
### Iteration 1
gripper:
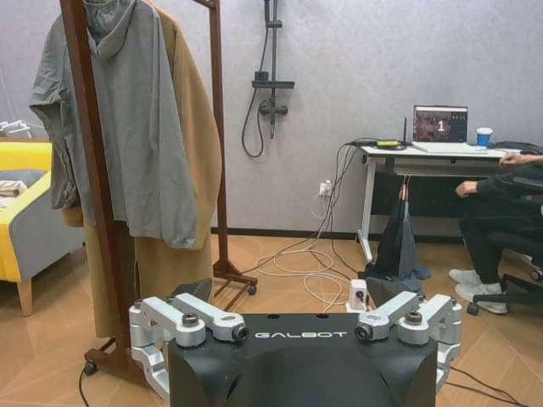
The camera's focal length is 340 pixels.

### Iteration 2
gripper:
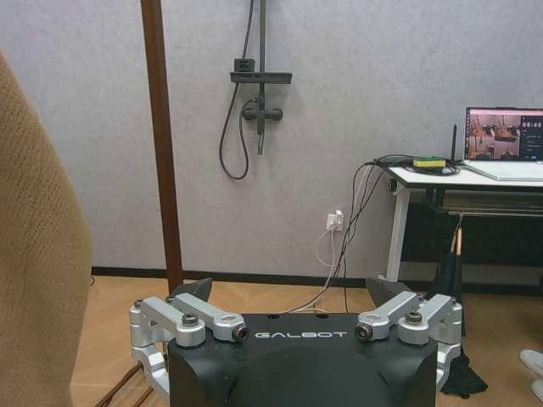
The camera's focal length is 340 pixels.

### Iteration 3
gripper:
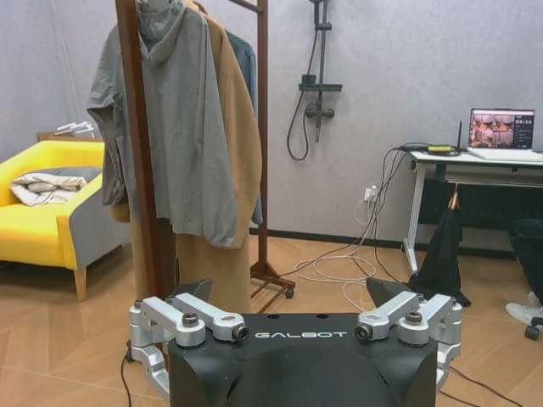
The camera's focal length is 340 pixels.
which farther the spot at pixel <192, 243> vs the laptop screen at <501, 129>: the laptop screen at <501, 129>
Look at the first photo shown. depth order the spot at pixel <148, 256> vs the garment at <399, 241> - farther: the garment at <399, 241>
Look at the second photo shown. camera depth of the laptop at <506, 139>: 1.4 m
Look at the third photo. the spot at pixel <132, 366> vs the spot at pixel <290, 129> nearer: the spot at pixel <132, 366>
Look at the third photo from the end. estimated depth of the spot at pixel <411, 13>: 2.1 m
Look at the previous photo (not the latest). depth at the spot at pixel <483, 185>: 1.2 m
